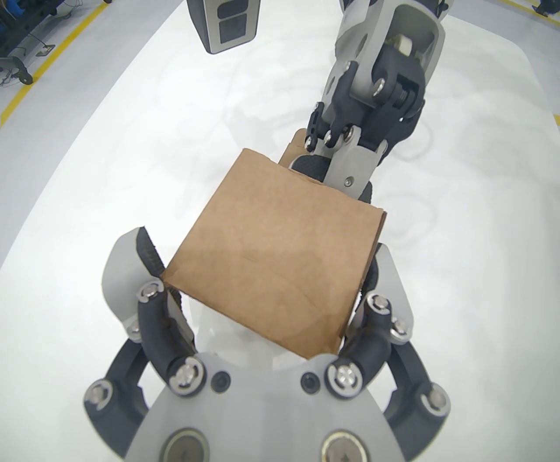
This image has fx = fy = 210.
For the cardboard seen at (278, 250), the width is 3.2 inches.
